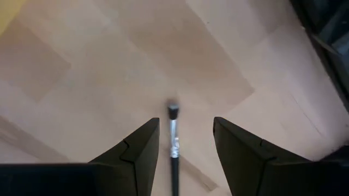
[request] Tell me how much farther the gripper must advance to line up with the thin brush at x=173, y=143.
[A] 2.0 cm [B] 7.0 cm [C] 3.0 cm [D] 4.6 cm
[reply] D
